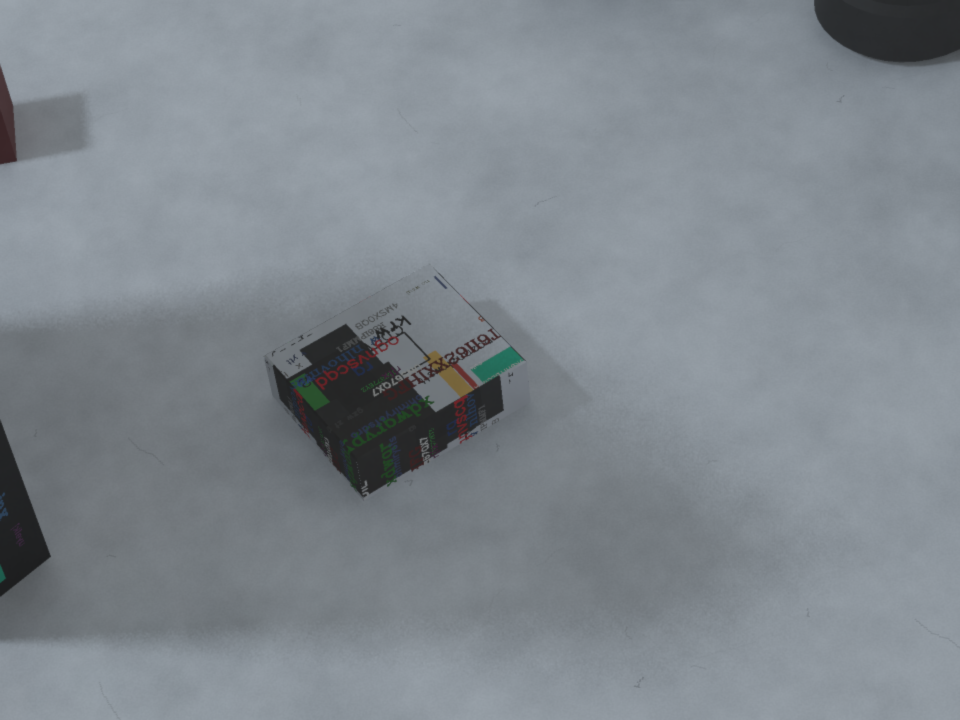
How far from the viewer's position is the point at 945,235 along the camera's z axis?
1.012m

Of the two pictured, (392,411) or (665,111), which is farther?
(665,111)

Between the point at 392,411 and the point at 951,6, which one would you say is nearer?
the point at 392,411

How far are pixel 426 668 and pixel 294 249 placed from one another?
0.238 metres

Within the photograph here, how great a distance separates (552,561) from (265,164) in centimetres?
27.1

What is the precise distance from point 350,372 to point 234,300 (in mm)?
95

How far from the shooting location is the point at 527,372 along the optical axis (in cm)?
95.1

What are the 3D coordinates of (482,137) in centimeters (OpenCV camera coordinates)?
(0.1, -10.5, 107.6)

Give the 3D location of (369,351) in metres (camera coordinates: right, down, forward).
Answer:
(-0.046, -0.004, 0.956)

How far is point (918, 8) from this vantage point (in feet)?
3.481

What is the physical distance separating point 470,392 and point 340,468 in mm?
63

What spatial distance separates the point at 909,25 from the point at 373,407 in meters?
0.328

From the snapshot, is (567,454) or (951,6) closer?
(567,454)

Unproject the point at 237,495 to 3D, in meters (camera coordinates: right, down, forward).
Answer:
(-0.101, 0.056, 0.946)

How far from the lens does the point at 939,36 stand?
42.22 inches

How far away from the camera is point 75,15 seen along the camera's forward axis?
45.54 inches

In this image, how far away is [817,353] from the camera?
0.973m

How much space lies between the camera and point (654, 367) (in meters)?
0.975

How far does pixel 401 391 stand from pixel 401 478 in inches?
1.43

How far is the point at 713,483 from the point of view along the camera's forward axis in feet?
3.056

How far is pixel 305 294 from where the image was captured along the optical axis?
3.340 feet
